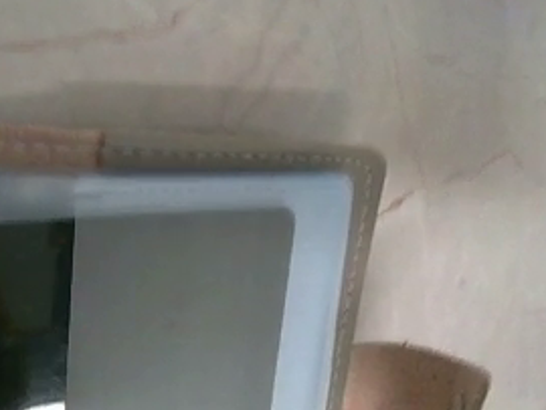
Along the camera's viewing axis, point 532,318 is 24.2 cm out.
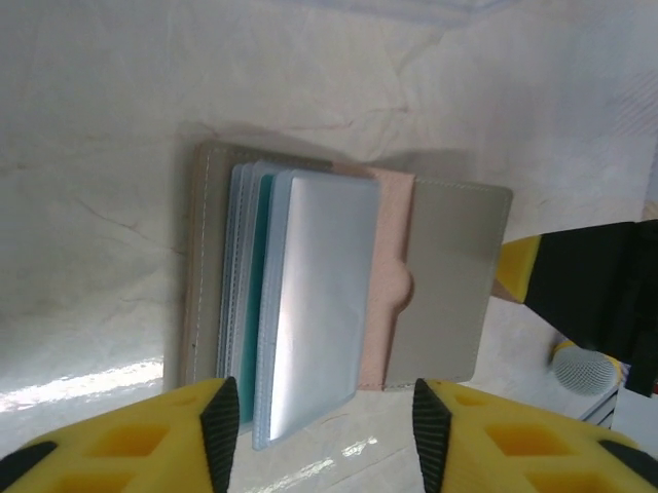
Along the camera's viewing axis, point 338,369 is 16.1 cm out.
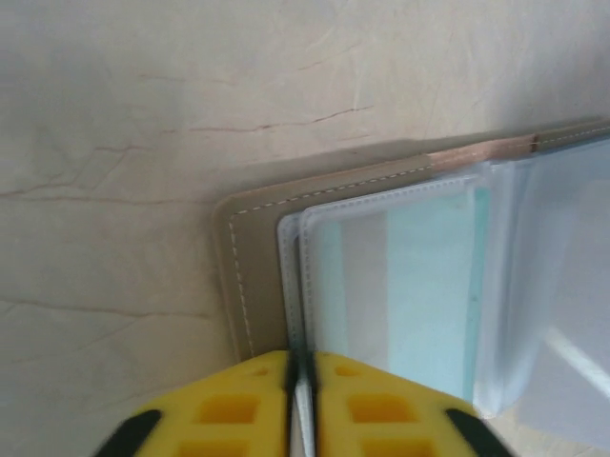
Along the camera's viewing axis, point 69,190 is 6.8 cm out.
